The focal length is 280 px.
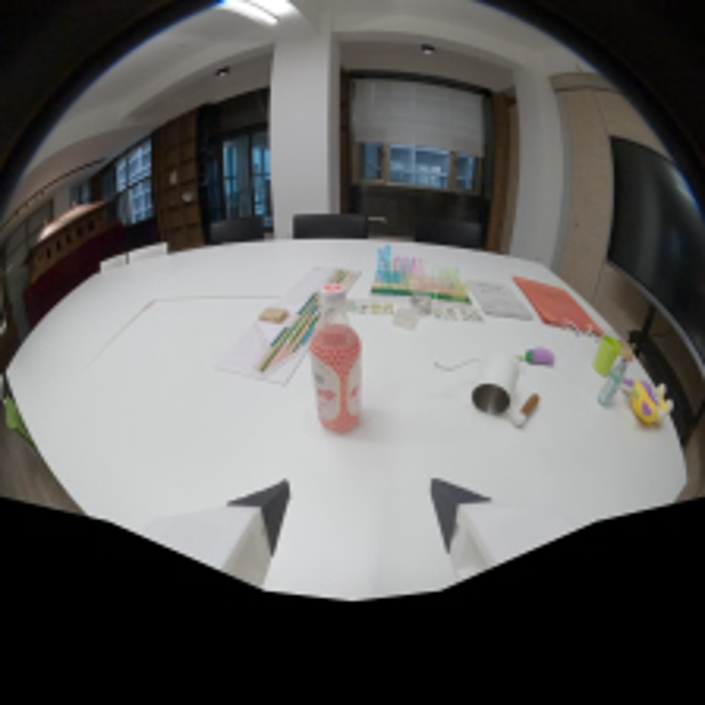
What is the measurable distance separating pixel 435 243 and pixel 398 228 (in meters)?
3.397

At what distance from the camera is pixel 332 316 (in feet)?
1.004

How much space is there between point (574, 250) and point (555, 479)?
2.997m

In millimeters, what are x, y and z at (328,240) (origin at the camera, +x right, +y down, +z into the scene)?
(-124, -593, 1346)

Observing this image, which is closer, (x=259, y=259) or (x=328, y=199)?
(x=259, y=259)

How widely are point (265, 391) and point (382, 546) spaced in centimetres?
32.6

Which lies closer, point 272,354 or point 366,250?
point 272,354

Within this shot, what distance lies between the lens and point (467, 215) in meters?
4.354

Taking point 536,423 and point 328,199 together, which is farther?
point 328,199

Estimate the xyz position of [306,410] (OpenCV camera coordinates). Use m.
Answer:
(-0.076, 0.093, 0.444)

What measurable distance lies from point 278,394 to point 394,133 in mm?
5105

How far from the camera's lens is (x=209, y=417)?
0.423 m

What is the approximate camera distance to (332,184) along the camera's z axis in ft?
8.307

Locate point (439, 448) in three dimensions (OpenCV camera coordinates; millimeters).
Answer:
(129, 141, 381)

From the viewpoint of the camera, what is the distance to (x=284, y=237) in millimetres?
2795

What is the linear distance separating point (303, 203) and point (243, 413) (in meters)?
2.722

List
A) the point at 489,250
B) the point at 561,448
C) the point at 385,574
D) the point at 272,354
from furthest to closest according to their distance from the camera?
the point at 489,250 → the point at 272,354 → the point at 561,448 → the point at 385,574

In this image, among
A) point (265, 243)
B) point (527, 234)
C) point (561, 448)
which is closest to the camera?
point (561, 448)

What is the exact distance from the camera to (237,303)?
2.517ft

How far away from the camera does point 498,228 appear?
3849mm

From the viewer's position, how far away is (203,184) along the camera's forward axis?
4.196 meters

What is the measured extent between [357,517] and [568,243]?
10.972ft

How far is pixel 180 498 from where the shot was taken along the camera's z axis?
11.54 inches
